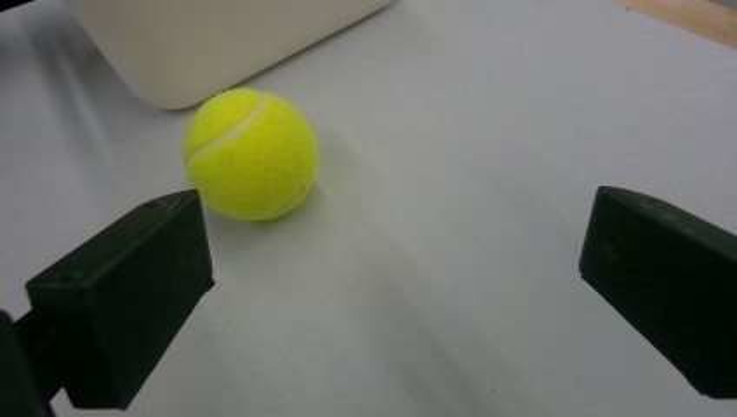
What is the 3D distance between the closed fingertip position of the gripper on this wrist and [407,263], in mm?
82

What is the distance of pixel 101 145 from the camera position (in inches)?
10.19

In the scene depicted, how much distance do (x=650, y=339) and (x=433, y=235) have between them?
0.419 feet

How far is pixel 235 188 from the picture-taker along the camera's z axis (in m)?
0.171

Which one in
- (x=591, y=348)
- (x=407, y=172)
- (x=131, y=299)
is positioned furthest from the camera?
(x=407, y=172)

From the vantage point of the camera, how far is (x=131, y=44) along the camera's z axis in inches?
8.69

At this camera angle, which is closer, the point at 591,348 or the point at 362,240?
the point at 591,348

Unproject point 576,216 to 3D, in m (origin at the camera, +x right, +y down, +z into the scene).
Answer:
(0.112, 0.004, 0.200)

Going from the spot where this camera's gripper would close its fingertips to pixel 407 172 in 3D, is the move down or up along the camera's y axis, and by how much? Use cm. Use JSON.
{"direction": "up", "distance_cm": 3.0}

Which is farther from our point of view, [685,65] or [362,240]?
[685,65]

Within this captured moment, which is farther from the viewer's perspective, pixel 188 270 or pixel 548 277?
pixel 548 277

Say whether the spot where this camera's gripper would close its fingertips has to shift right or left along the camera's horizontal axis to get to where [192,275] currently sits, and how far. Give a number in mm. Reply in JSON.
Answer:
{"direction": "left", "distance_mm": 47}

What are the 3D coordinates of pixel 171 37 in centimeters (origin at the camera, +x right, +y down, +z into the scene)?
(-11.8, -10.4, 22.5)

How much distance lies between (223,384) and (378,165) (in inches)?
5.55

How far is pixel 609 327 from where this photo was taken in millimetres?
167

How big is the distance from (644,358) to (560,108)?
0.519ft

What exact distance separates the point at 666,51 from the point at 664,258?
29.0 centimetres

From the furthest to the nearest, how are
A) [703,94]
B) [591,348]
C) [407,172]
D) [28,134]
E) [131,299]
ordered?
1. [28,134]
2. [703,94]
3. [407,172]
4. [591,348]
5. [131,299]

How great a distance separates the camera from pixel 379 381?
161 millimetres

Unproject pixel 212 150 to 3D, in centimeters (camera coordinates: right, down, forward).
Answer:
(-6.8, -2.6, 16.7)

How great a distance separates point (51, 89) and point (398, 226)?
30.5cm

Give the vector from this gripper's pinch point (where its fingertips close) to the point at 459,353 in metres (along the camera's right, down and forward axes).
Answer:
(0.032, 0.055, 0.053)

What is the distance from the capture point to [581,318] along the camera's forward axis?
170 mm

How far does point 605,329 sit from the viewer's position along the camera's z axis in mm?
166

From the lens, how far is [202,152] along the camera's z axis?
0.169m

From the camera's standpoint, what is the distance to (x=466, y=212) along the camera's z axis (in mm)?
206

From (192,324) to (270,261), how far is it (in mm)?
47
